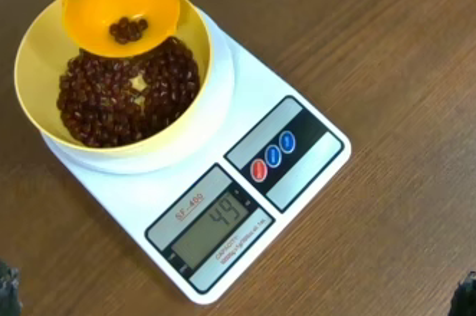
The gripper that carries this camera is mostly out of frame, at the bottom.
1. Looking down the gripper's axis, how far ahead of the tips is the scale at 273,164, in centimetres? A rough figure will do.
about 21 cm
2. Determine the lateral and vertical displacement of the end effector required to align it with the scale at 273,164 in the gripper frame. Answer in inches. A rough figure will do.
right 1 in and down 3 in
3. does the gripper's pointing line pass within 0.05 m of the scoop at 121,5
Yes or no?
no
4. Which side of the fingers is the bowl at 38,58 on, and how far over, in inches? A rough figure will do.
left 5 in
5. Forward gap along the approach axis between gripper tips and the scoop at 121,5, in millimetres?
about 195 mm
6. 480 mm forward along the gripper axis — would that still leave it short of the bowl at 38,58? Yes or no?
no
